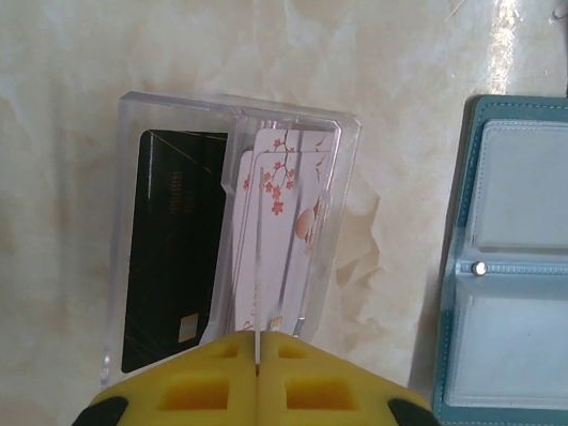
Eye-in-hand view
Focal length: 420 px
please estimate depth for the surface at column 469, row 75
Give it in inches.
7.1 inches
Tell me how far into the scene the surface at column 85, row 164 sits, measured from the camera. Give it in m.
0.180 meters
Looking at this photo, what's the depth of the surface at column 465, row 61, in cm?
17.8 centimeters
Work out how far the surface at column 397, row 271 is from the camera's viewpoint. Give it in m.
0.204 meters
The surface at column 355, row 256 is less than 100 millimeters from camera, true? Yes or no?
No
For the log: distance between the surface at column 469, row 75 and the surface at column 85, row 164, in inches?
6.7 inches
